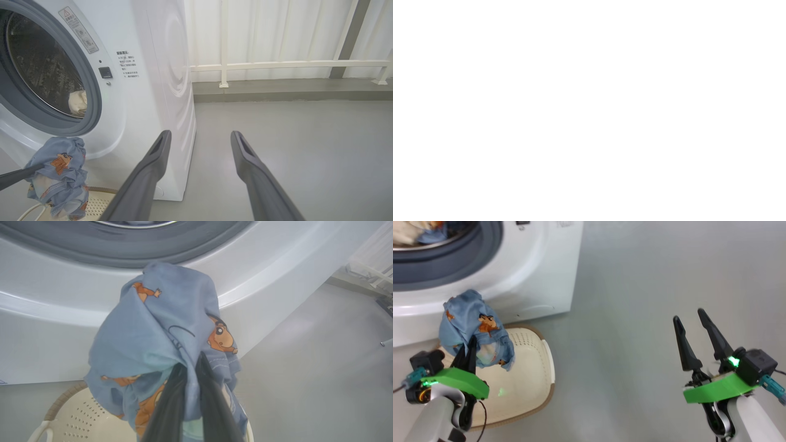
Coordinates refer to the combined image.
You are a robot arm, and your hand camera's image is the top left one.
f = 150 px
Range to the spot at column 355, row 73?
Depth: 1164 millimeters.
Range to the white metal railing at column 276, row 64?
Depth: 1122 millimeters.
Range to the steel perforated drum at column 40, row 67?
Depth: 557 millimeters.
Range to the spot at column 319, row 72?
Depth: 1196 millimeters.
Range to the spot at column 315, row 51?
Depth: 1050 millimeters.
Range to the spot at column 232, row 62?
Depth: 1178 millimeters.
